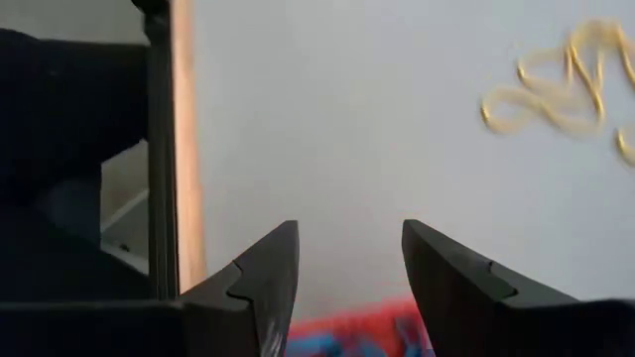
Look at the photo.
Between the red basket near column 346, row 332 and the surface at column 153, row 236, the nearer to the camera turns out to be the red basket near column 346, row 332.
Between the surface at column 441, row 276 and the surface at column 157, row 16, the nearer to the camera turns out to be the surface at column 441, row 276.
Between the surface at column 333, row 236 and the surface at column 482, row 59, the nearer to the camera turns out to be the surface at column 333, row 236.
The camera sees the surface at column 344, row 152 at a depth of 23.8 centimetres.
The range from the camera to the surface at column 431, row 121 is 24.1 centimetres.
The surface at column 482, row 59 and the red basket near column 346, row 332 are 22.8 centimetres apart.
